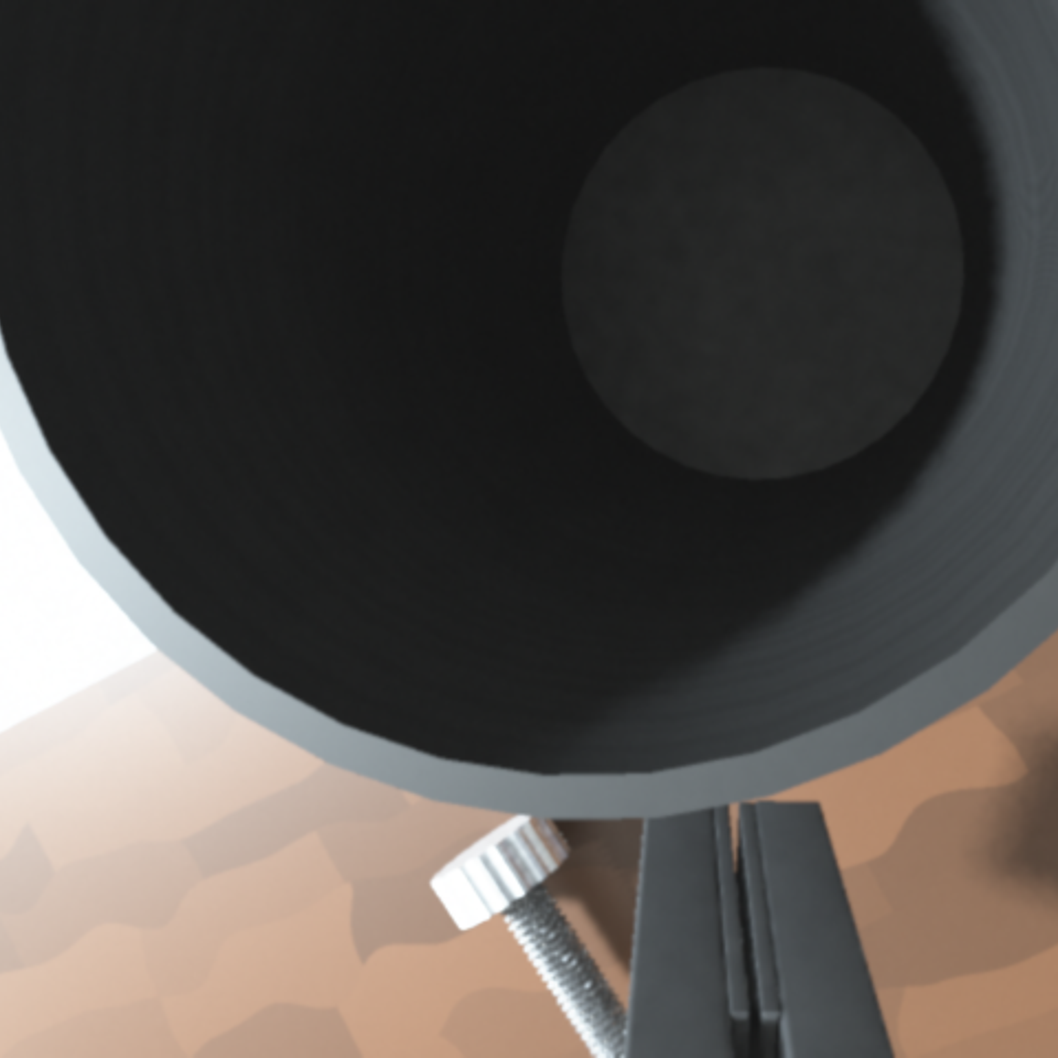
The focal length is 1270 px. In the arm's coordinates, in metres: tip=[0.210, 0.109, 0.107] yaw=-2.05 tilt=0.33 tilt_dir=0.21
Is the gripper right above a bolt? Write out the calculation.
Bolt: at (545, 933)
Spot straight below the gripper: (773, 780)
Gap right in the image ≈ -0.031 m
Gap up in the image ≈ -0.021 m
Image right, in the arm's axes = (cos(yaw), sin(yaw)) = (cos(-2.05), sin(-2.05)) = (-0.461, -0.887)
Image up, in the arm's axes = (-sin(yaw), cos(yaw)) = (0.887, -0.461)
Move = gap right × image right + gap up × image up = -0.031 × (-0.461, -0.887) + (-0.021) × (0.887, -0.461) = (-0.004, 0.037) m
Target = tip + move = (0.210, 0.109) + (-0.004, 0.037) = (0.206, 0.146) m
Length of the move = √((-0.004)² + 0.037²) = 0.037 m
Lined up (within 0.02 m)? 0.037 ≥ 0.02, so no
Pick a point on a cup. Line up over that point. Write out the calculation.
Cup: at (605, 351)
Spot straight below the gripper: (773, 780)
Gap right in the image ≈ -0.025 m
Gap up in the image ≈ 0.063 m
Image right, in the arm's axes = (cos(yaw), sin(yaw)) = (cos(-2.05), sin(-2.05)) = (-0.461, -0.887)
Image up, in the arm's axes = (-sin(yaw), cos(yaw)) = (0.887, -0.461)
Move = gap right × image right + gap up × image up = -0.025 × (-0.461, -0.887) + 0.063 × (0.887, -0.461) = (0.067, -0.007) m
Target = tip + move = (0.210, 0.109) + (0.067, -0.007) = (0.277, 0.102) m
Length of the move = √(0.067² + (-0.007)²) = 0.067 m
Lined up already (within 0.02 m)? 0.067 ≥ 0.02, so no
